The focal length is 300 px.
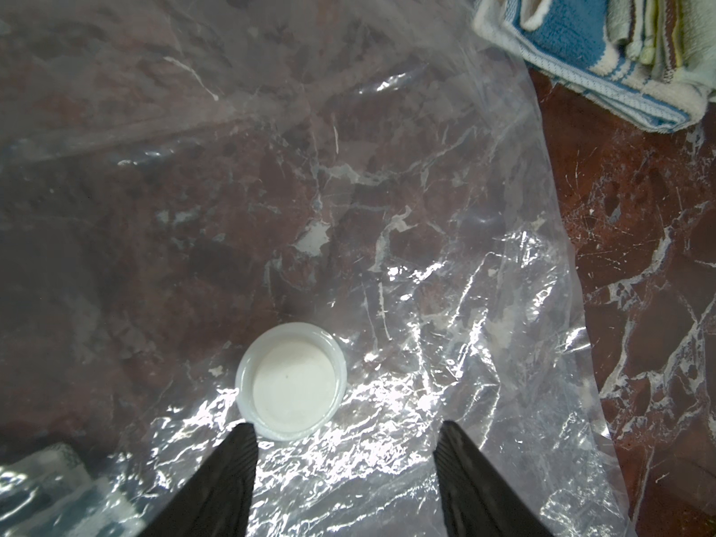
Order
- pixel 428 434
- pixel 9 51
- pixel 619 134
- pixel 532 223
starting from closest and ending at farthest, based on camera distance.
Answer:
pixel 9 51 → pixel 428 434 → pixel 532 223 → pixel 619 134

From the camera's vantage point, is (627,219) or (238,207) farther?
(627,219)

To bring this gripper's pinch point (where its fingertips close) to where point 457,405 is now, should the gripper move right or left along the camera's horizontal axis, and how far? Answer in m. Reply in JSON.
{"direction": "right", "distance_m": 0.065}

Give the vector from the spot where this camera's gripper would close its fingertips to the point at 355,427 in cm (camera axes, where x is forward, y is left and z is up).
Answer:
(7.4, -0.2, -3.4)

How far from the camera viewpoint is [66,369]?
12.4 centimetres

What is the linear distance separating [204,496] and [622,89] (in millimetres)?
275

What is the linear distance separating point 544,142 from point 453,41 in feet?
0.289

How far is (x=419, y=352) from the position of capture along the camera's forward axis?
0.181m

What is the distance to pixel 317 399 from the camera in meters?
0.149

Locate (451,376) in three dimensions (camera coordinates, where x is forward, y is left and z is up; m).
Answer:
(0.189, -0.058, -0.063)

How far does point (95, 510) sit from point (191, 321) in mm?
86

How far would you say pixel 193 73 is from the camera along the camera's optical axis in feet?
0.449

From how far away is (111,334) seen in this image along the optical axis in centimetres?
12.9

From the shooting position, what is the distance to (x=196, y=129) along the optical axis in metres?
0.138

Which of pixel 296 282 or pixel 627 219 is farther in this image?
pixel 627 219

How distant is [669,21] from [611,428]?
10.01 inches

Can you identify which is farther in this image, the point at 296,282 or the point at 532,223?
the point at 532,223

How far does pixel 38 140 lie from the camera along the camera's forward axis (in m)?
0.119

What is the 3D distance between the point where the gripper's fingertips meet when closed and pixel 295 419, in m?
0.060

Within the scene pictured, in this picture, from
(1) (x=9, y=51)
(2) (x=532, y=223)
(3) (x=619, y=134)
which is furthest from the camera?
(3) (x=619, y=134)

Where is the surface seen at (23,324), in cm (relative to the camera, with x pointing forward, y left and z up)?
(11.9, 13.9, -2.2)

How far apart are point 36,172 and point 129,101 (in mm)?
47

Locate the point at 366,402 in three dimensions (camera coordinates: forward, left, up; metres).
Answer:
(0.171, -0.005, -0.071)

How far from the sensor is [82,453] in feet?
0.415

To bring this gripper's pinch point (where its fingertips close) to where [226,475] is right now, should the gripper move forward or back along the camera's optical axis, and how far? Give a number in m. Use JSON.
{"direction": "back", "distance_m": 0.023}

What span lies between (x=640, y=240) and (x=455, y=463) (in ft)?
0.870

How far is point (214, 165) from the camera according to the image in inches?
5.56
